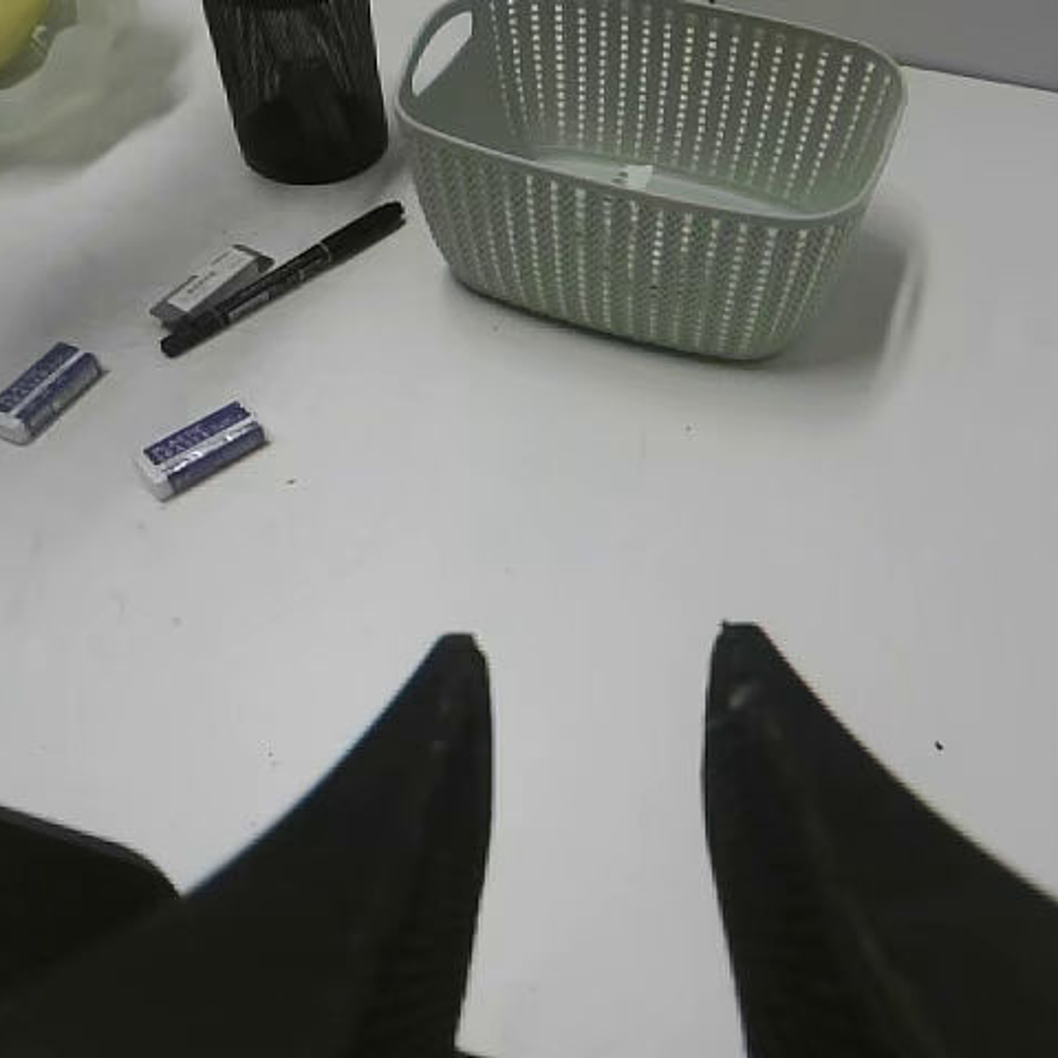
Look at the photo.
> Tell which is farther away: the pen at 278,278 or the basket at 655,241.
The pen.
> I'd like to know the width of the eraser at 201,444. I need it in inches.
Around 0.8 in.
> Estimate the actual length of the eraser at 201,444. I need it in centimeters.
Around 4.7 cm.
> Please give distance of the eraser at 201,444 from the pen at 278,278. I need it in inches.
Around 4.2 in.
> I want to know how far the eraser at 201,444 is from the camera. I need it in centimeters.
Around 43.1 cm.
